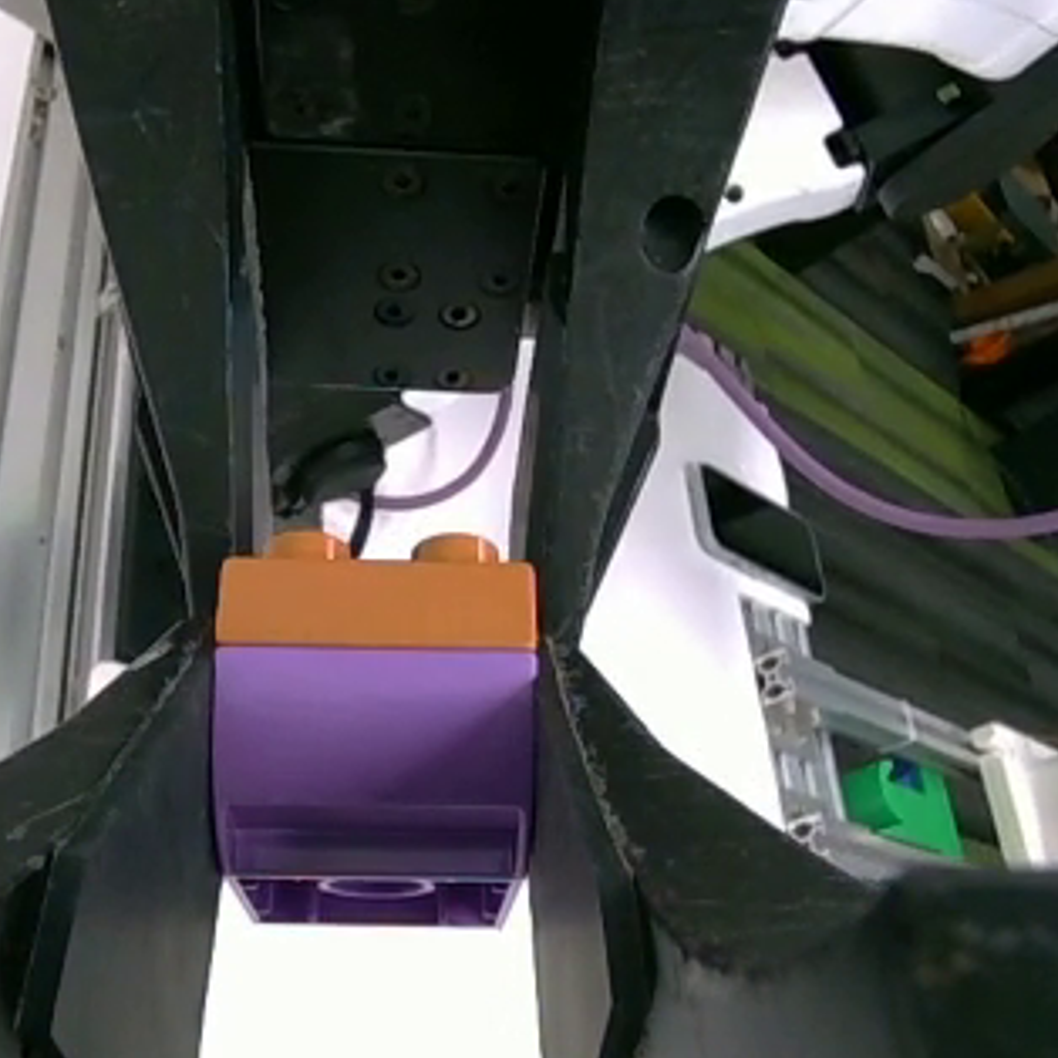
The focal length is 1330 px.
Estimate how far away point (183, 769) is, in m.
0.122
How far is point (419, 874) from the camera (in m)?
0.138
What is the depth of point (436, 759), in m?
0.132
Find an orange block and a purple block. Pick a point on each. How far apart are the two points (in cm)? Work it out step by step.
Orange block: pixel (308, 591), depth ~ 13.5 cm
Purple block: pixel (375, 773), depth ~ 13.2 cm
Offset across the image ~ 1.9 cm
Depth offset = 13.5 - 13.2 = 0.3 cm
Total distance = sqrt(offset across the image**2 + depth offset**2) = sqrt(1.9**2 + 0.3**2) = 1.9 cm
